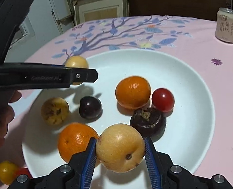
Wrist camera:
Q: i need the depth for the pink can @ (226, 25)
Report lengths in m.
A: Looks like 0.276 meters.
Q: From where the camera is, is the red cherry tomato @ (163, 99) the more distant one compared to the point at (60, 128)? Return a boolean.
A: False
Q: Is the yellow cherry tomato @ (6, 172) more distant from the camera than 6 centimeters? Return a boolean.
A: True
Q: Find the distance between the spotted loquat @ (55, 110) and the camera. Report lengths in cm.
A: Maybe 18.9 centimeters.
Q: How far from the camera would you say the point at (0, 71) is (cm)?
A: About 9.1 centimeters.
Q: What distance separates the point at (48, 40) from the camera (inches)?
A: The camera is 53.6 inches from the point at (48, 40).
